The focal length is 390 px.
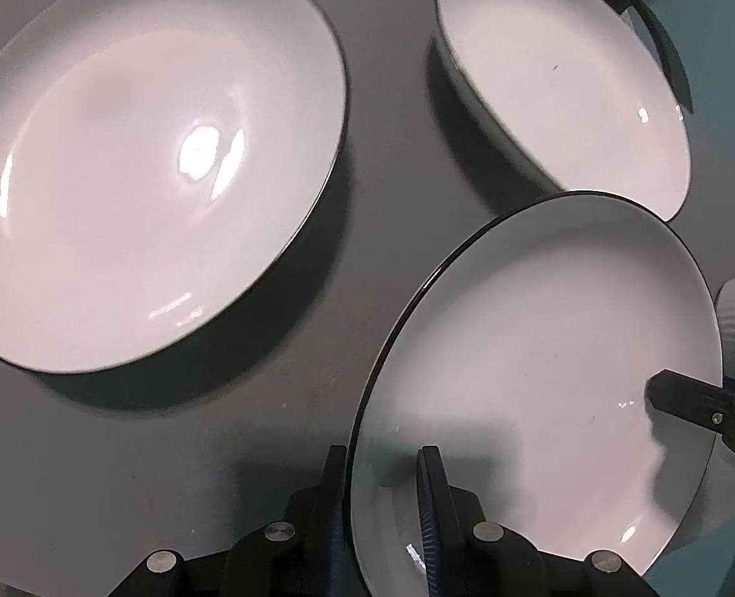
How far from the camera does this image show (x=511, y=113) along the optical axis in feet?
0.487

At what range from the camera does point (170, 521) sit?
11.0cm

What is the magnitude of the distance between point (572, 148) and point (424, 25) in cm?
8.9

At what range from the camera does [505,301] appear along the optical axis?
0.113 m

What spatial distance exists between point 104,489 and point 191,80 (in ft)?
0.505

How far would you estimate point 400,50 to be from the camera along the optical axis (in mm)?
145

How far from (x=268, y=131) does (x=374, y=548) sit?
0.456 ft

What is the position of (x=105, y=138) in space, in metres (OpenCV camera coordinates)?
(-0.097, -0.063, 0.114)

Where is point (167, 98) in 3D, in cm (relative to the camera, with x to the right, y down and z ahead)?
(-7.5, -7.8, 12.0)

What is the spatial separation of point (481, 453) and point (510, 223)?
0.071 m

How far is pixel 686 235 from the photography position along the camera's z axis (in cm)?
18.7

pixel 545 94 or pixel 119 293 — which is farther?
pixel 545 94

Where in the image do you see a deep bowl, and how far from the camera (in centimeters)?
[564,85], 15.9 centimeters

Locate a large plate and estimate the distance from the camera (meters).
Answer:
(130, 167), 0.116 meters

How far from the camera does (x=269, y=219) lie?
125mm

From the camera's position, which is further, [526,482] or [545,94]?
[545,94]

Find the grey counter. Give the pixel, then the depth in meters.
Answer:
(97, 448), 0.106 meters

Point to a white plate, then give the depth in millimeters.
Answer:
[538, 372], 119 millimeters

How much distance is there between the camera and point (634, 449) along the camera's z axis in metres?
0.125

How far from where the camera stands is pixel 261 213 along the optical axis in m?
0.125
